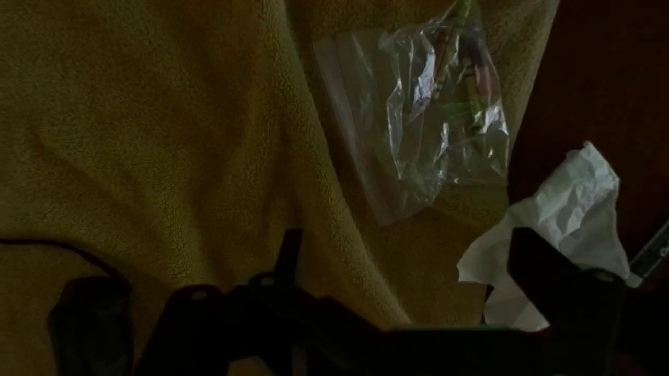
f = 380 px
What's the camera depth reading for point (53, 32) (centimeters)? Roughly 31.5 cm.
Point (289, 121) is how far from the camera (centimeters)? Roughly 30.7 cm.
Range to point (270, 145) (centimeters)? Roughly 32.4 cm.
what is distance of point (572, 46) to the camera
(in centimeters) Roughly 33.0 cm.
